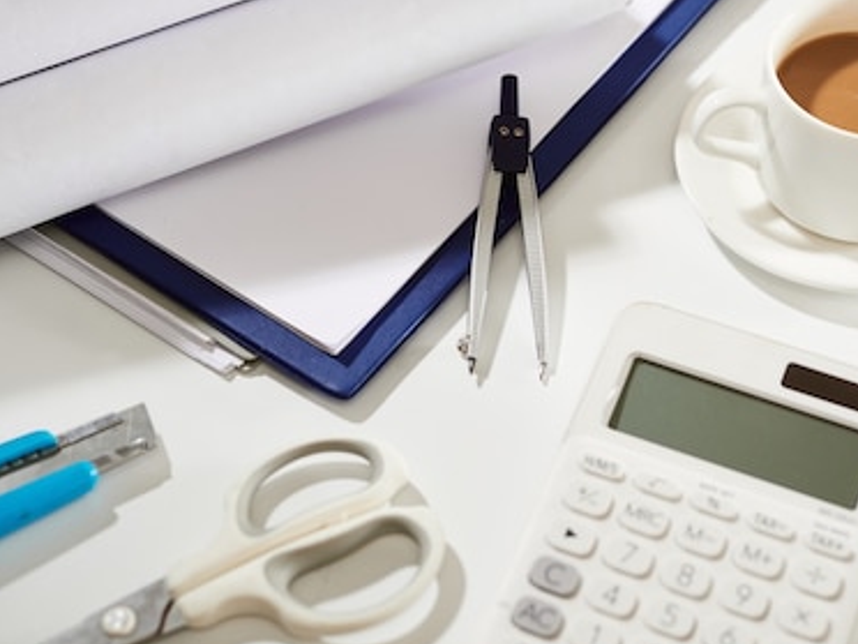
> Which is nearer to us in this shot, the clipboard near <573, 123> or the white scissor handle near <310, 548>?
white scissor handle
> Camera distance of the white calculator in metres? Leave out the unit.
0.711
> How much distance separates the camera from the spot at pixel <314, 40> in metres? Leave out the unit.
0.803
